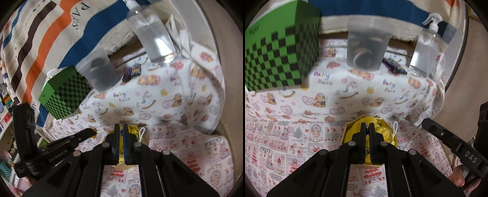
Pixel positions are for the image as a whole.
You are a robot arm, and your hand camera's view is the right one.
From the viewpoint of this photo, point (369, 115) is 10.0 in away.
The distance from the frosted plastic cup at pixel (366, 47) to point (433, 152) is 13.9 in.
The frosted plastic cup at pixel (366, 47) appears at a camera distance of 5.8 in.
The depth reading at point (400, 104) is 9.3 in.
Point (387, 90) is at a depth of 7.6 in.
